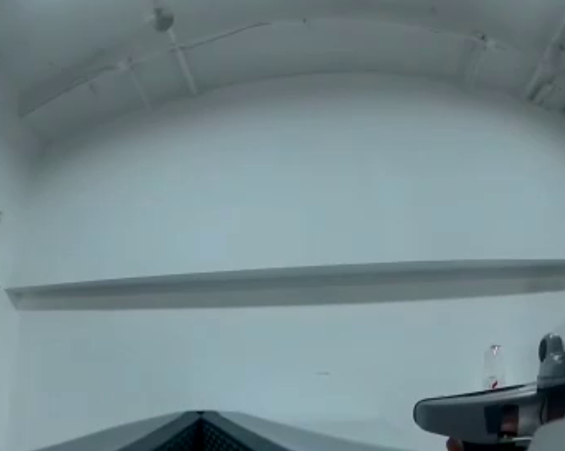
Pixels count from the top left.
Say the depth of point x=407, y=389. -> 1024 millimetres
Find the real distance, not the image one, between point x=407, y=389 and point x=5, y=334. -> 2598 millimetres
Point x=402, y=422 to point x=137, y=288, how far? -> 1545 millimetres
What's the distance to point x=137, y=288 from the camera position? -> 1227 millimetres
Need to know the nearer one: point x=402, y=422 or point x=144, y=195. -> point x=402, y=422
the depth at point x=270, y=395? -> 990 millimetres
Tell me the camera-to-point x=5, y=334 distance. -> 948 millimetres
